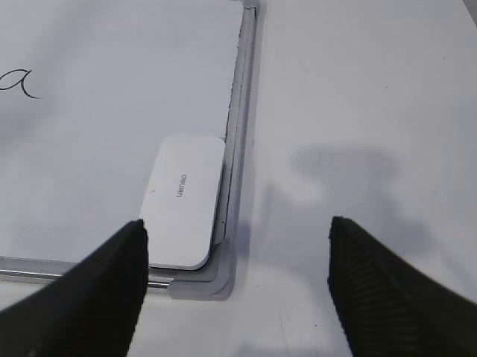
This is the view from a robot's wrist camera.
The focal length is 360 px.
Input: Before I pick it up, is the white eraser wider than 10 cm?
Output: no
